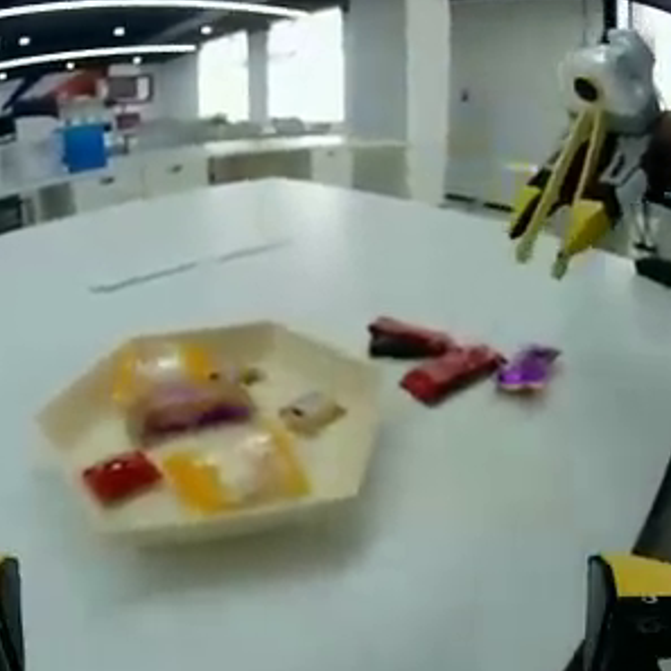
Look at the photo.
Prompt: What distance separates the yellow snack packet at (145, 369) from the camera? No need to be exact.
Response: 326 mm.

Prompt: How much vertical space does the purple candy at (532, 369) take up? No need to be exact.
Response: 15 mm.

